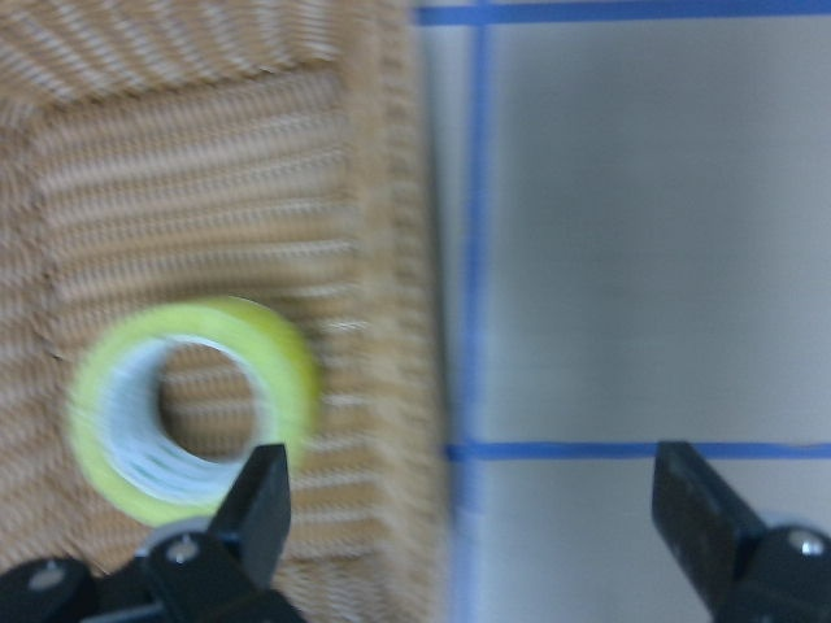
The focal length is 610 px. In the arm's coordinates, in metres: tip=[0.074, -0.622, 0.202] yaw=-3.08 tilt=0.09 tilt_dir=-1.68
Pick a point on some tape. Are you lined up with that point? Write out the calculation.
Tape: pixel (131, 461)
Spot straight below the gripper: (449, 339)
Error right in the image ≈ -0.160 m
Error up in the image ≈ -0.051 m
Image right, in the arm's axes = (cos(yaw), sin(yaw)) = (cos(-3.08), sin(-3.08)) = (-0.998, -0.062)
Image up, in the arm's axes = (-sin(yaw), cos(yaw)) = (0.062, -0.998)
Move = error right × image right + error up × image up = -0.160 × (-0.998, -0.062) + (-0.051) × (0.062, -0.998) = (0.157, 0.061) m
New position = tip + move = (0.074, -0.622) + (0.157, 0.061) = (0.231, -0.561) m
Length of the move = √(0.157² + 0.061²) = 0.168 m
Lined up (within 0.02 m)? 0.168 ≥ 0.02, so no
